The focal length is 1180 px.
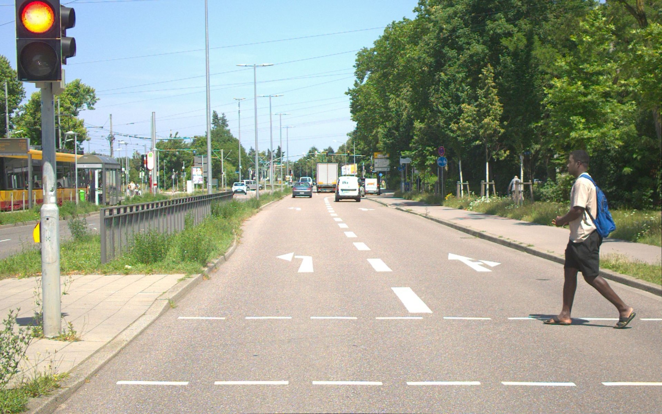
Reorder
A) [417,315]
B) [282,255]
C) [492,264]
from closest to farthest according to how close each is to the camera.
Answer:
[417,315] → [492,264] → [282,255]

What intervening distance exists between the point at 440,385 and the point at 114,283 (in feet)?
26.1

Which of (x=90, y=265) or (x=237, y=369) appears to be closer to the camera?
(x=237, y=369)

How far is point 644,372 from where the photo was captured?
31.1 feet

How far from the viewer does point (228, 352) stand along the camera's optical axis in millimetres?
10358

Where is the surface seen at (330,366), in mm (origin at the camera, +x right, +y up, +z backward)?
(15, -1323, -9623)

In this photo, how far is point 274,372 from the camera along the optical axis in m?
9.20

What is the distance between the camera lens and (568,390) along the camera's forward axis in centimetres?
858

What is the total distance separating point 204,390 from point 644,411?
304 centimetres

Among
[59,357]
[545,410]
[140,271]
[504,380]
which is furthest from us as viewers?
[140,271]

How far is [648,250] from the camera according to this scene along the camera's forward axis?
73.7 feet

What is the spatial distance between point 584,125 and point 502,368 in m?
24.8

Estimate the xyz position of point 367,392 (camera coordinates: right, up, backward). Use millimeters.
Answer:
(277, -1336, -8388)

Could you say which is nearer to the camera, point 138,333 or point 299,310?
point 138,333

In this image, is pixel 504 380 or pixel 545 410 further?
pixel 504 380

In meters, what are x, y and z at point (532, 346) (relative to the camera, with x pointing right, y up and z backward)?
(1.85, -1.30, -10.76)

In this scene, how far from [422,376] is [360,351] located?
135 centimetres

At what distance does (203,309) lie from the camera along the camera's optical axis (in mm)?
13588

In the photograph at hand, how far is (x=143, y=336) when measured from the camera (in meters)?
11.1

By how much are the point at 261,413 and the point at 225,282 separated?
957cm

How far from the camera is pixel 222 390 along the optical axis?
28.0 feet

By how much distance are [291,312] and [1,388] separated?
620 centimetres

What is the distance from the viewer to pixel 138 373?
9218 millimetres
